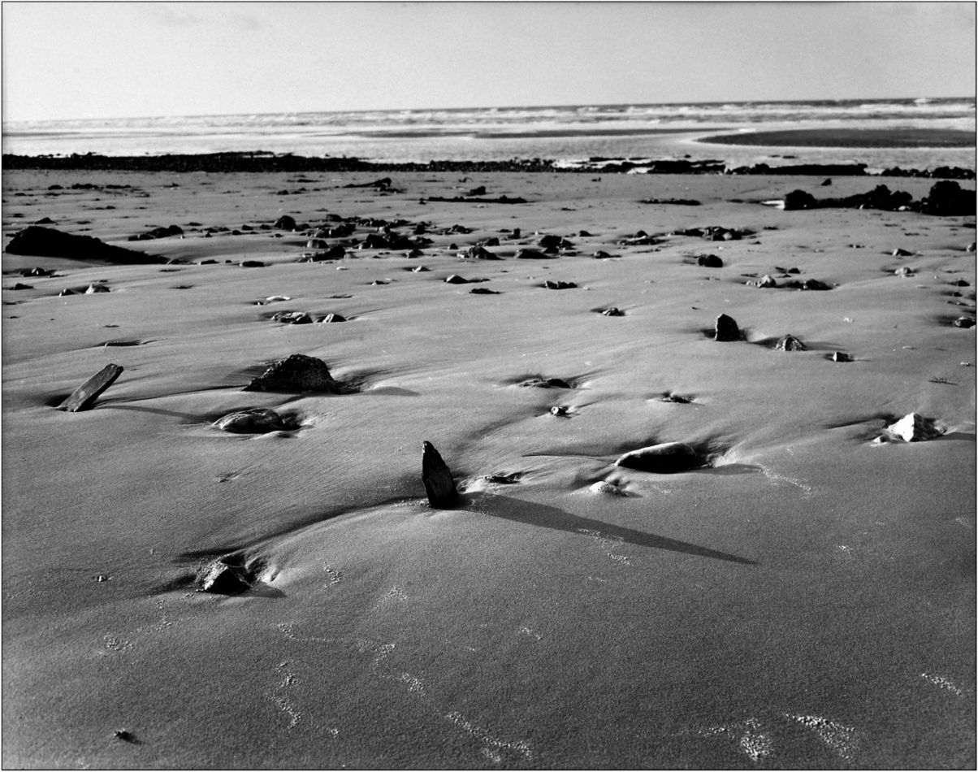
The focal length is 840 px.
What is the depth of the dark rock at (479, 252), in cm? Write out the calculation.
Endpoints: (460, 254), (499, 257)
Actual span: about 28.3 cm
Span in pixels = sqrt((499 - 460)^2 + (257 - 254)^2) = 39 px
Distance from the camera = focal length * actual span / span in pixels = 840 * 28.3 / 39 = 609.5 cm
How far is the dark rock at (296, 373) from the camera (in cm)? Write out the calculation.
Endpoints: (244, 388), (338, 388)
Actual span: about 33.1 cm
Span in pixels = 338 - 244 = 94 px
Distance from the camera = focal length * actual span / span in pixels = 840 * 33.1 / 94 = 295.8 cm
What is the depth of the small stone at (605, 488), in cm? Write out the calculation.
Endpoints: (588, 489), (624, 489)
Actual span: about 9.4 cm
Span in pixels = 624 - 588 = 36 px
Distance from the camera = focal length * actual span / span in pixels = 840 * 9.4 / 36 = 219.3 cm
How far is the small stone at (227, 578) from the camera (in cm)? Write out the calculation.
Endpoints: (197, 578), (249, 578)
Actual span: about 10.8 cm
Span in pixels = 249 - 197 = 52 px
Distance from the camera = focal length * actual span / span in pixels = 840 * 10.8 / 52 = 174.5 cm
